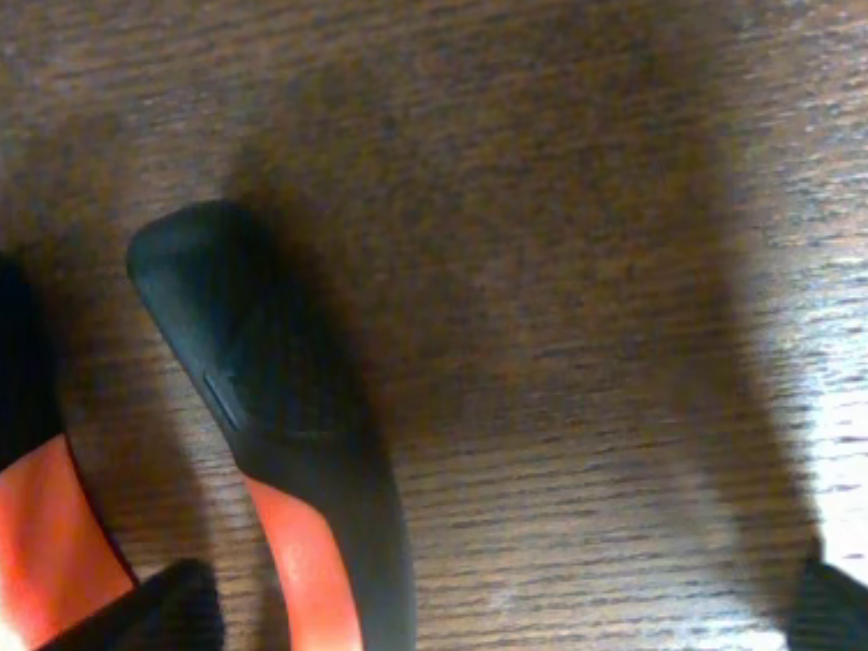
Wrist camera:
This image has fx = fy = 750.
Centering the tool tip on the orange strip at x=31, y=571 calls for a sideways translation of 0.054 meters left.
